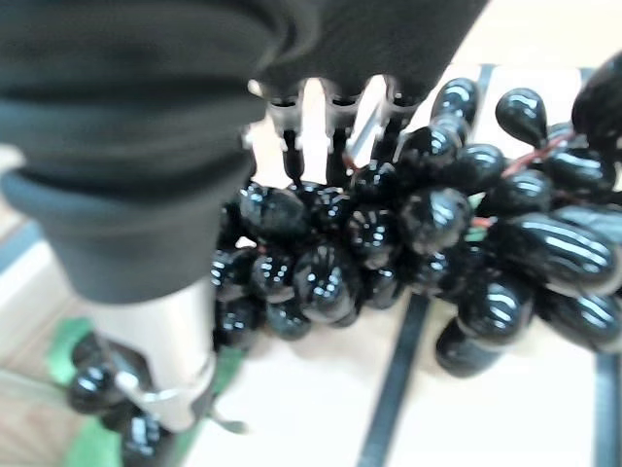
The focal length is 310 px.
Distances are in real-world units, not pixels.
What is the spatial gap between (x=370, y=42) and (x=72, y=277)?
0.279 feet

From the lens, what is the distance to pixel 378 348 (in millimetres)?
135

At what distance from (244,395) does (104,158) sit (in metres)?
0.118

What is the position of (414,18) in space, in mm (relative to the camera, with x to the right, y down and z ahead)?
(24, -48, 63)

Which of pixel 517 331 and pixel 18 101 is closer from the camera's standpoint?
pixel 18 101

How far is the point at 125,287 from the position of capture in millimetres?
68

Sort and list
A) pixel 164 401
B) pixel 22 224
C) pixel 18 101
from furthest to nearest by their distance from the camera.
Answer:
1. pixel 22 224
2. pixel 164 401
3. pixel 18 101

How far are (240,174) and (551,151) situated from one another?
12.2 cm

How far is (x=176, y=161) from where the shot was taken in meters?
0.054

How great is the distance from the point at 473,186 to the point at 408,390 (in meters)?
0.084

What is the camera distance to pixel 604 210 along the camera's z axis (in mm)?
95

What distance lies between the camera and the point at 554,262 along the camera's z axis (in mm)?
87

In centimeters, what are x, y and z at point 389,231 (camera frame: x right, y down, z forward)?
(3.3, -0.7, 10.9)

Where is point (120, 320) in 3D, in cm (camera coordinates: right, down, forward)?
(-4.3, 1.8, 7.5)

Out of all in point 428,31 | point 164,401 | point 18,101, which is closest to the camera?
point 18,101

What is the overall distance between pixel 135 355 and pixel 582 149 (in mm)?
159

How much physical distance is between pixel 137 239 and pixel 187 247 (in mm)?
11

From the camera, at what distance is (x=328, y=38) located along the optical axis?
0.067m

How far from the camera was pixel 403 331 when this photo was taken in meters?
0.136

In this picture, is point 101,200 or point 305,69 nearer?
point 101,200

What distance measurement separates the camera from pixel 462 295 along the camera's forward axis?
0.104m

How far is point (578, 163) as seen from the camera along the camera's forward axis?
10.4cm
